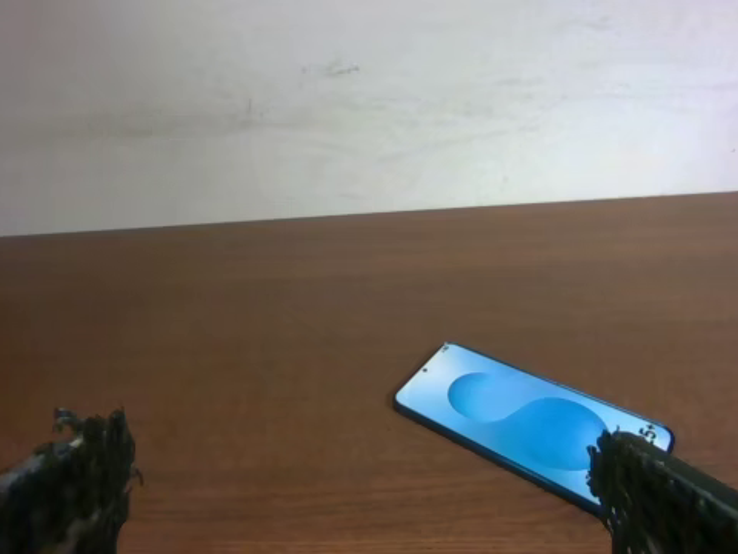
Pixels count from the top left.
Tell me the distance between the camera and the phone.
31.9 cm
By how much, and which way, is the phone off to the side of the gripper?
9.7 cm right
